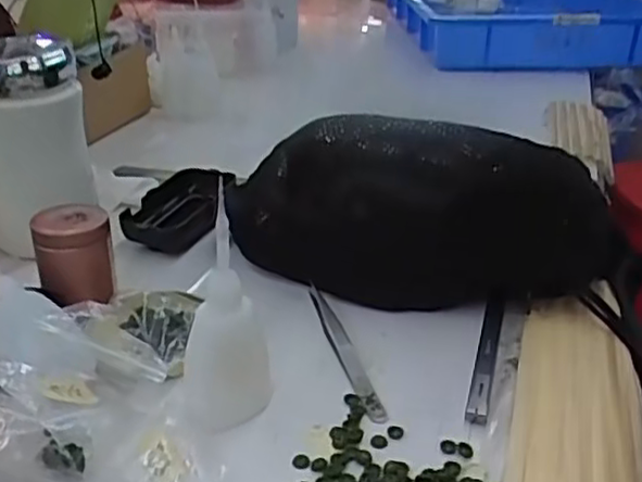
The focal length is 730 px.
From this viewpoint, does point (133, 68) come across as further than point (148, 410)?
Yes

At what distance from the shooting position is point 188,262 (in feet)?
1.72

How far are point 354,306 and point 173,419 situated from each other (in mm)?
146

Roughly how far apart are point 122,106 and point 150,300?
458 millimetres

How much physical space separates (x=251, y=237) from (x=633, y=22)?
0.79m

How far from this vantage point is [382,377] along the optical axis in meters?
0.40

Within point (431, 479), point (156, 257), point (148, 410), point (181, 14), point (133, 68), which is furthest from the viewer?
point (181, 14)

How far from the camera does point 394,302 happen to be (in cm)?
49.6

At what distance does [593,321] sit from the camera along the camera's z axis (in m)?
0.45

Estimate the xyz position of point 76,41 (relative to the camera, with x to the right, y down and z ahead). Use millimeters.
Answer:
(-226, -185, 679)

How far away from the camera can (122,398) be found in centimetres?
37.7

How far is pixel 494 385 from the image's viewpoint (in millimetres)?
404

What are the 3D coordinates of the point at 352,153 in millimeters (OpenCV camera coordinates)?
(21, -58, 481)

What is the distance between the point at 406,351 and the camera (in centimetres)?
42.9

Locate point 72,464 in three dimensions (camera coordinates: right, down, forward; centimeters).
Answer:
(-11.4, 10.2, 33.4)

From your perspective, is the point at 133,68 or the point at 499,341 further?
the point at 133,68

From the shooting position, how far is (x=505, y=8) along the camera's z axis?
3.326 ft

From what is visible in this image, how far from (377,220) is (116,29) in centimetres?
45.5

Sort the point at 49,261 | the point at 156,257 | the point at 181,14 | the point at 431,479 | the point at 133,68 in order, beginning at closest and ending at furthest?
the point at 431,479, the point at 49,261, the point at 156,257, the point at 133,68, the point at 181,14

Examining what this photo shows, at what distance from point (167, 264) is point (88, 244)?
10.5 centimetres

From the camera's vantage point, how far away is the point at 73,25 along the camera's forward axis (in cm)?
66.5

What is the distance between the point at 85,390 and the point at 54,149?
20.2 cm

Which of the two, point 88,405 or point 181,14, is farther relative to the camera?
point 181,14
